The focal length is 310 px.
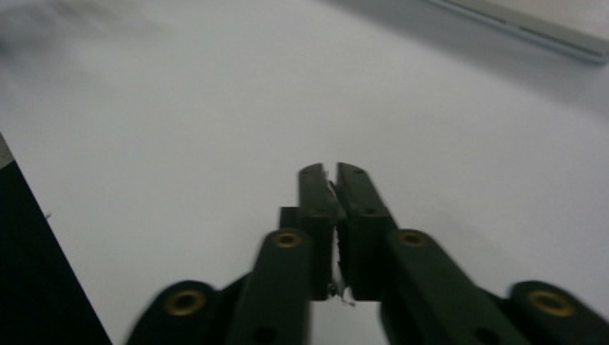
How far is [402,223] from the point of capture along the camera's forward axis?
16.5 centimetres

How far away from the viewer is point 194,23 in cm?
28.2

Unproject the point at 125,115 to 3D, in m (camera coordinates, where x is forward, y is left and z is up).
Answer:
(0.233, 0.134, 0.042)

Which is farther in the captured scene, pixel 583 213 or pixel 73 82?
pixel 73 82

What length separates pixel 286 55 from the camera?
245mm

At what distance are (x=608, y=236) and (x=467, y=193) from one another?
0.06 metres

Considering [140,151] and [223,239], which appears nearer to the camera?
[223,239]

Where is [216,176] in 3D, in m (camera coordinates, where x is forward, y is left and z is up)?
(0.197, 0.055, -0.002)

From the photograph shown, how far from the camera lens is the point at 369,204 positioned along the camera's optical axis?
3.23 inches

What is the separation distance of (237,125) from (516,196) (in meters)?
0.17

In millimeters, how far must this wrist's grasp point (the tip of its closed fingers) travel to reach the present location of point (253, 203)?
83

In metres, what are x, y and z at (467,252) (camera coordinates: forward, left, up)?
(0.154, -0.081, -0.040)

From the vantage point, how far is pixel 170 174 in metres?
0.20

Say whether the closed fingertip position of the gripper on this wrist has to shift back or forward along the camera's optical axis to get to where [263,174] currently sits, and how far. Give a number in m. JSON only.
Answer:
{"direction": "forward", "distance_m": 0.081}

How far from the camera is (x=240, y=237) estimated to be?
0.573 feet

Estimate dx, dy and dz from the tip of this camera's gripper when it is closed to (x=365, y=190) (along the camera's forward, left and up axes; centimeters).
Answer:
(-2.3, -0.9, 0.1)

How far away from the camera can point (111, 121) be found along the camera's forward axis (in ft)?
0.76

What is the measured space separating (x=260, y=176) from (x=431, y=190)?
10.0 cm

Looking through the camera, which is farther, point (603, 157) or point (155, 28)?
point (155, 28)

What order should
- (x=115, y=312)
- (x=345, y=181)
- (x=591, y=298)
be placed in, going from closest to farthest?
(x=345, y=181) < (x=591, y=298) < (x=115, y=312)

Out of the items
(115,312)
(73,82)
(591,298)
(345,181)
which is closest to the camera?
(345,181)

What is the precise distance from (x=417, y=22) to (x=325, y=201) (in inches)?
8.53

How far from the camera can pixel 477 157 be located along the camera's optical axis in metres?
0.18

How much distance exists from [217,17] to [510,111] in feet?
0.81

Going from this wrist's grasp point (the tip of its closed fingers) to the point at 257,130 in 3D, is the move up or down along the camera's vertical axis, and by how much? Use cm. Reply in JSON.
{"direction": "up", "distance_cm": 3.5}

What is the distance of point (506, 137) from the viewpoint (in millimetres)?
183

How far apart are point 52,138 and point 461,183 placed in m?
0.28
